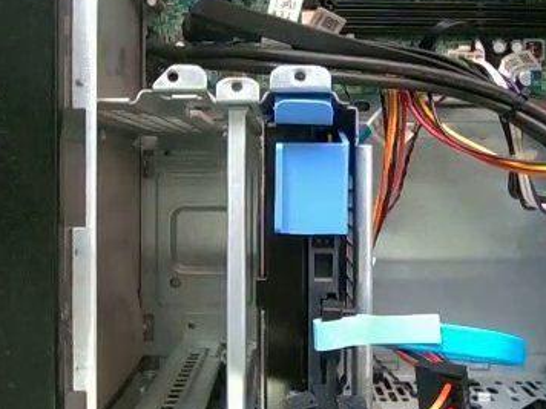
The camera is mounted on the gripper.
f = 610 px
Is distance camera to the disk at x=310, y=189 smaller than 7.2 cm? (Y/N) N.
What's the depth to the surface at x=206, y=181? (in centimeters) Approx. 32.5 cm.
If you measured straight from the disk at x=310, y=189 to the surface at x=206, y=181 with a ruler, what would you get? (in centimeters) Approx. 16.0 cm.
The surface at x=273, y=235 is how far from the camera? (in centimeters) Approx. 17.6 cm.
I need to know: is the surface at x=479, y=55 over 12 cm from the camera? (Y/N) Y.
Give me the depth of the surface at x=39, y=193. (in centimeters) Approx. 15.6 cm.
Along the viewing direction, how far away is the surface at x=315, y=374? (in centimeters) Approx. 17.8 cm.
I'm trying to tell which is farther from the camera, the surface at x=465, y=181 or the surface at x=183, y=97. The surface at x=465, y=181.
